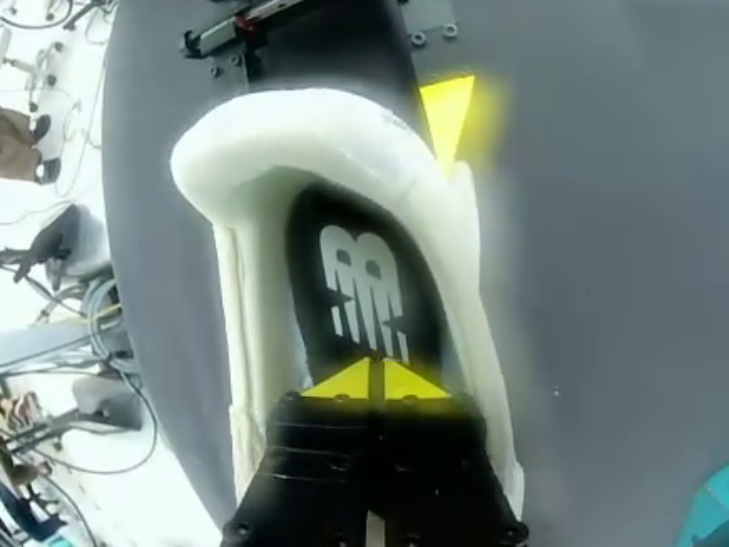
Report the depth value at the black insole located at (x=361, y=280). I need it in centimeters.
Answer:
12.8 cm
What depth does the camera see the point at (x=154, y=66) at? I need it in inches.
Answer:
7.3 in
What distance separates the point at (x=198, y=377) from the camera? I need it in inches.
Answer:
7.9 in
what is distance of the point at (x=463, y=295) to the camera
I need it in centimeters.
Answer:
8.3 cm
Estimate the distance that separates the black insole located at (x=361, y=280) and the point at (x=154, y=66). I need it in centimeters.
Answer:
21.6 cm
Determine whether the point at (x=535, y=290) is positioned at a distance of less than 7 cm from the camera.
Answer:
no
